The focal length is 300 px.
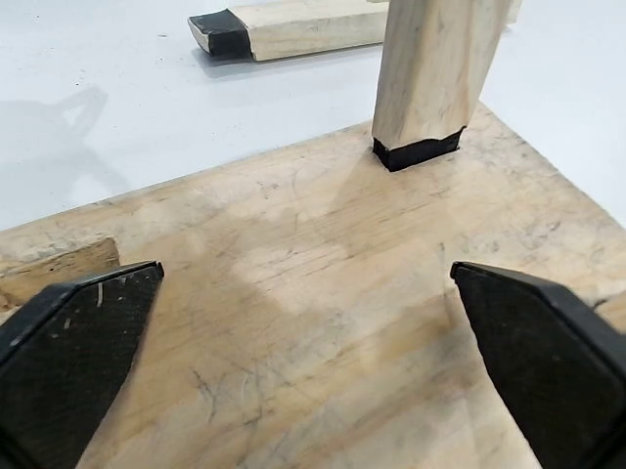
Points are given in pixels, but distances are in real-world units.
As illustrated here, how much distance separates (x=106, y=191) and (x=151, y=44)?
12.1 cm

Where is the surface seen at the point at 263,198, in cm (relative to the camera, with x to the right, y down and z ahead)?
(-1.8, -2.1, 11.4)

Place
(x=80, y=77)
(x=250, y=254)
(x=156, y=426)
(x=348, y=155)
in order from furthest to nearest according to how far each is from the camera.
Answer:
(x=80, y=77)
(x=348, y=155)
(x=250, y=254)
(x=156, y=426)

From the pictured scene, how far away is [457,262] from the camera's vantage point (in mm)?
91

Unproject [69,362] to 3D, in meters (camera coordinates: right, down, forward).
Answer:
(-0.051, 0.023, 0.063)

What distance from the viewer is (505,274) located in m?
0.08

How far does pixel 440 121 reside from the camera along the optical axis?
0.12 meters

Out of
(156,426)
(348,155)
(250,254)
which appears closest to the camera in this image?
(156,426)

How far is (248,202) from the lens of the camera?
11.3 cm

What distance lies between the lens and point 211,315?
91 millimetres

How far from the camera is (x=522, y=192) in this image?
125 millimetres

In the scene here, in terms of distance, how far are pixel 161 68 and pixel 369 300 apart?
0.624ft

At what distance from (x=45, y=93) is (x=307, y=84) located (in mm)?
153

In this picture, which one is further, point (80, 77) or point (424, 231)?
point (80, 77)

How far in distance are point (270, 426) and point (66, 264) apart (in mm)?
84

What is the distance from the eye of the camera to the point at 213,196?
114 mm

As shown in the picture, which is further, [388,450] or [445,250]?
[445,250]

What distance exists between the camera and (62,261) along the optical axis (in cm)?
9.8

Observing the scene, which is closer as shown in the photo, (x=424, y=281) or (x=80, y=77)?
(x=424, y=281)

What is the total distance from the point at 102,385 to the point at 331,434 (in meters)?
0.06

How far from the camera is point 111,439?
75mm

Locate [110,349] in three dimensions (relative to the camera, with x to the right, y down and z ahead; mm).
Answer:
(-49, 24, 74)

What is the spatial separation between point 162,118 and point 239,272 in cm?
11.8
